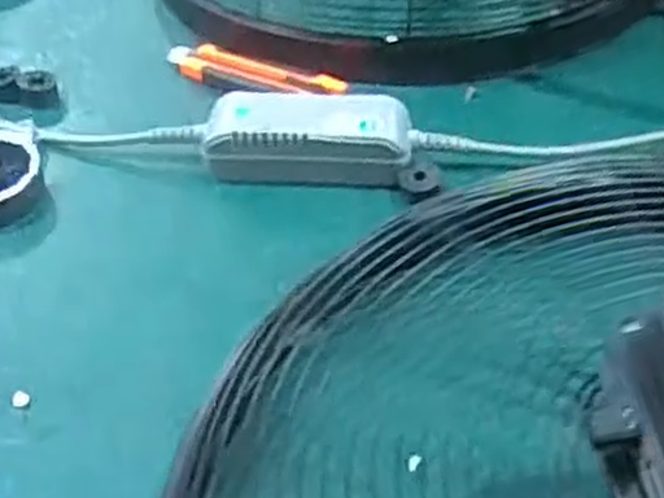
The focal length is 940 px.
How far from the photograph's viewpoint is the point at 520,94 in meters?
0.636

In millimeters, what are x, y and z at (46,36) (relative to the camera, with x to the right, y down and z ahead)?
(-213, -158, 697)

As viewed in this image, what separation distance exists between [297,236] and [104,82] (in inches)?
8.75

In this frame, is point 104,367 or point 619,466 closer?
point 619,466

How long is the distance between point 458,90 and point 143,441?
0.333m

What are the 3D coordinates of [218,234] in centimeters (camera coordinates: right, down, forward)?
(-6.4, -0.8, 53.0)

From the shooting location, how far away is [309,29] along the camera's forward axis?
675 millimetres

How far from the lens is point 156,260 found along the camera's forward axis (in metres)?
0.519

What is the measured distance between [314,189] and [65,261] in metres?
0.148

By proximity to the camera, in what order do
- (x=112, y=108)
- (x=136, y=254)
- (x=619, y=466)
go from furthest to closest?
(x=112, y=108) → (x=136, y=254) → (x=619, y=466)

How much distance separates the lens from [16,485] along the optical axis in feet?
1.394

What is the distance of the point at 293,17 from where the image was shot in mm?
681

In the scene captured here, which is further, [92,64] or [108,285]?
[92,64]

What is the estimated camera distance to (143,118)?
63.5 cm

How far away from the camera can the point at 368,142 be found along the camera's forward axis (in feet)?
1.818

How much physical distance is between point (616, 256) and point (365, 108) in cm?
20.3

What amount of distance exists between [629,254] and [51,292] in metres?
0.300

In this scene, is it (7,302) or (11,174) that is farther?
(11,174)

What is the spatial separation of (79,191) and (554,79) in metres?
0.329

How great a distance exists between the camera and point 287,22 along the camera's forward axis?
0.671 m

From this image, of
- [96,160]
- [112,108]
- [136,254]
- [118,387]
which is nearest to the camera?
[118,387]

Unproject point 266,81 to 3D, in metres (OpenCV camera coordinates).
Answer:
(-0.044, -0.113, 0.628)

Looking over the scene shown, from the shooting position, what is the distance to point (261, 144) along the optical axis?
0.556m
